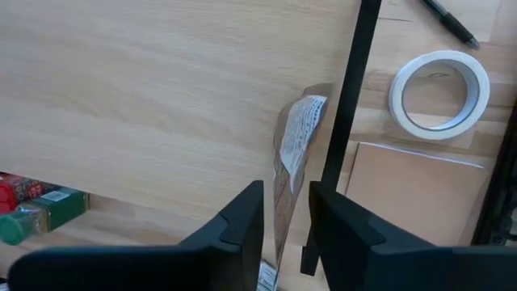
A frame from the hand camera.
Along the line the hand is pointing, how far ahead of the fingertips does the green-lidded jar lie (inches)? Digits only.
8.2
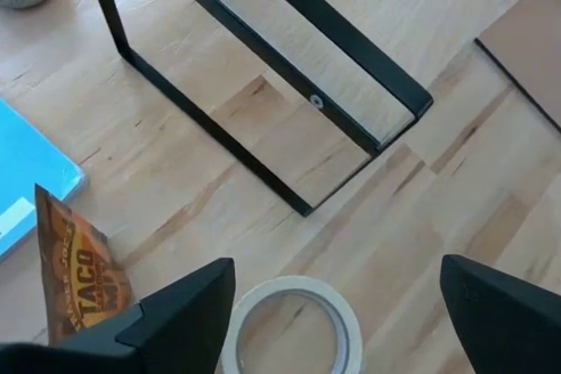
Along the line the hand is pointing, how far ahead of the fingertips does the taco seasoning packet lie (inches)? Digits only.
2.5
